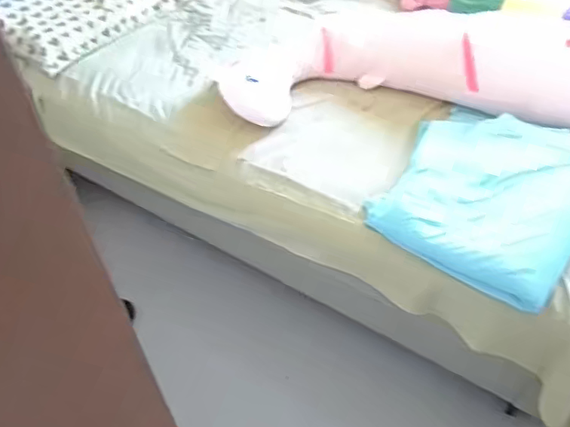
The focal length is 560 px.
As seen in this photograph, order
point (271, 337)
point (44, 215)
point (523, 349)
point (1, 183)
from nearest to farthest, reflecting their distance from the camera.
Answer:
1. point (1, 183)
2. point (44, 215)
3. point (523, 349)
4. point (271, 337)

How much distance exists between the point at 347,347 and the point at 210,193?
1.656 ft

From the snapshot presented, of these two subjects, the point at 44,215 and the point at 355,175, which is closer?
the point at 44,215

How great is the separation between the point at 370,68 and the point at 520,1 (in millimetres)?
645

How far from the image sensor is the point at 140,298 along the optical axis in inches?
46.22

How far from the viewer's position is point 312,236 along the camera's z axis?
4.267ft

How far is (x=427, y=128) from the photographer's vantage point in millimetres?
1390

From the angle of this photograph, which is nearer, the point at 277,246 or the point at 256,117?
the point at 277,246

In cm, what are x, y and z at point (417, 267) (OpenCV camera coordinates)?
(30.4, 12.5, 126.8)

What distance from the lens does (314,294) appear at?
133.2cm

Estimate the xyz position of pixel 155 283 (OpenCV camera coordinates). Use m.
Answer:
(-0.274, 0.149, 1.186)

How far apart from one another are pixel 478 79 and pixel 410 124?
0.21 m

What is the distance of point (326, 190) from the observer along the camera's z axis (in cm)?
131.3

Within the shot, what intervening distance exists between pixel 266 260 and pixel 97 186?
43.6 cm

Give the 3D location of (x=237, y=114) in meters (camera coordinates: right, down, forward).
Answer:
(-0.125, -0.260, 1.467)

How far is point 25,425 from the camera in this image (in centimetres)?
43.6

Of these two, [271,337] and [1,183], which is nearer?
[1,183]

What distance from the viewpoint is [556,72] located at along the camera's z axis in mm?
1361

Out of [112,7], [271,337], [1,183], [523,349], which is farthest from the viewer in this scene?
[112,7]

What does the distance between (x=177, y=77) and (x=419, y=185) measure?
2.637 ft

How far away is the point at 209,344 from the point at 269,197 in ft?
1.19

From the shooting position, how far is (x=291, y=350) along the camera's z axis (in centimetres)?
133.2

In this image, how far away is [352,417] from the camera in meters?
1.33
